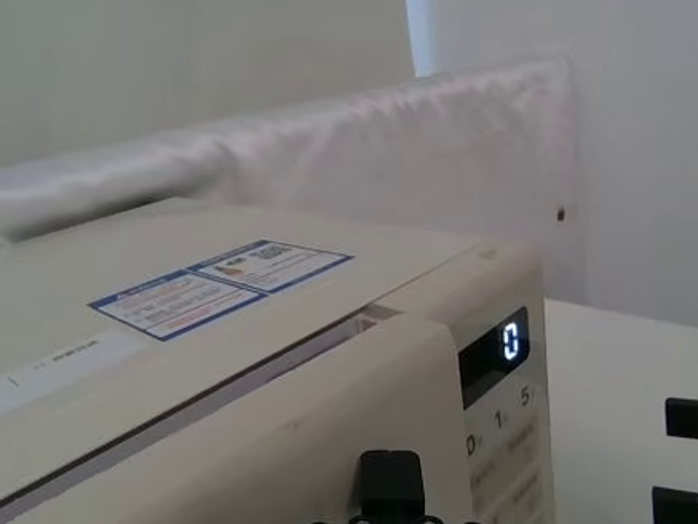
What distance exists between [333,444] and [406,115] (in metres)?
0.502

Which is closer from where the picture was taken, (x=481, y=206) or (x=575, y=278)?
(x=481, y=206)

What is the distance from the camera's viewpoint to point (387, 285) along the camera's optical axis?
9.01 inches

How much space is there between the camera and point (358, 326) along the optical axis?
210mm

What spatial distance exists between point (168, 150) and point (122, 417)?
12.74 inches

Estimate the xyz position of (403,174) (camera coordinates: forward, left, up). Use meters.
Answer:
(0.635, -0.055, 0.088)

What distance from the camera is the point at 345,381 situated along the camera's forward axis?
17.4 cm

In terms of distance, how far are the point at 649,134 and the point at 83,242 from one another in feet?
2.319

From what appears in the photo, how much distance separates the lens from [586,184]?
2.845ft

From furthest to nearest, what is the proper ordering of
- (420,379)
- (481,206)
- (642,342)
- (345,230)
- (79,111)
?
(481,206), (642,342), (79,111), (345,230), (420,379)

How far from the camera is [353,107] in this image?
0.579 m

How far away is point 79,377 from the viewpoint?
188mm

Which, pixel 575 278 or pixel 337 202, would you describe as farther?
pixel 575 278

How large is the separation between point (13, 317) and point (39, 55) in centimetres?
33.0

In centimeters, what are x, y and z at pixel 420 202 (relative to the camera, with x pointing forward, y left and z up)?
(66.1, -7.5, 6.3)

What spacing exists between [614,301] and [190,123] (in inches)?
25.14

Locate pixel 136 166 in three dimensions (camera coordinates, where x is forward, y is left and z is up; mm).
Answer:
(436, 146, 66)

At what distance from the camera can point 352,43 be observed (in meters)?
0.762

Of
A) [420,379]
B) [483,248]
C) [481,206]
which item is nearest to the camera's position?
[420,379]

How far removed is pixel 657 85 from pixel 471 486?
697 millimetres

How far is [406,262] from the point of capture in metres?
0.249

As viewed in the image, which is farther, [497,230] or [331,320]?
[497,230]

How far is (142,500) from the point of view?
5.68 inches
